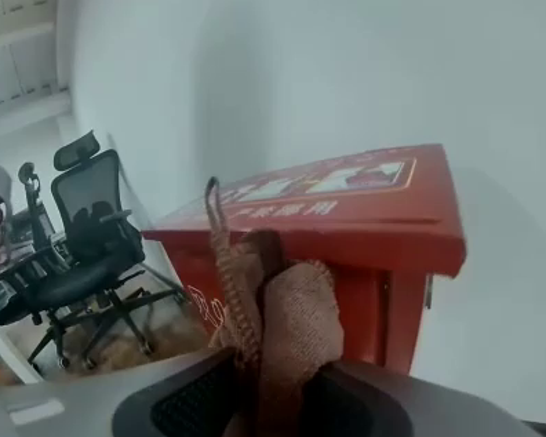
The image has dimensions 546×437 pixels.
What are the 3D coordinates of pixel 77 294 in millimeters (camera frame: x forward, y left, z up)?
(579, 746, -256)

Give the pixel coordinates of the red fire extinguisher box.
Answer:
[379,217]

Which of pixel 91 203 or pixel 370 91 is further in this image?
pixel 91 203

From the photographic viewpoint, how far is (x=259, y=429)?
0.07m

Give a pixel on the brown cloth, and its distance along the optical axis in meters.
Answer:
[290, 308], 0.080 meters

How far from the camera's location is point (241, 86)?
330mm

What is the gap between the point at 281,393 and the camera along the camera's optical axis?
68mm

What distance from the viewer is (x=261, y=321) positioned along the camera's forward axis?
0.08 metres

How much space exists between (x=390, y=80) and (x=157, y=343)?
1.12 meters

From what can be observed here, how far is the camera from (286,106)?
29.5 centimetres

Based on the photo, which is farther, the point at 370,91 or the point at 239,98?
the point at 239,98

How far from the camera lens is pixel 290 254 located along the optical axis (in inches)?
3.89

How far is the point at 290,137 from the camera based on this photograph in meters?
0.31

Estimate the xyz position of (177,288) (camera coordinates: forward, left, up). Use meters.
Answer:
(1.060, 0.543, -0.383)

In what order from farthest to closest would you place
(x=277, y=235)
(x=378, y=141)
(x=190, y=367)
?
(x=378, y=141)
(x=277, y=235)
(x=190, y=367)

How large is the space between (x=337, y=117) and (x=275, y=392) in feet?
0.94

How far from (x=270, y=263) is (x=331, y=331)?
0.136ft

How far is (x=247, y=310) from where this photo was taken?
84 mm

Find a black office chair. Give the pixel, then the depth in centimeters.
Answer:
(90, 251), 90.7 centimeters

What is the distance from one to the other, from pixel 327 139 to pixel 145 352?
39.79 inches
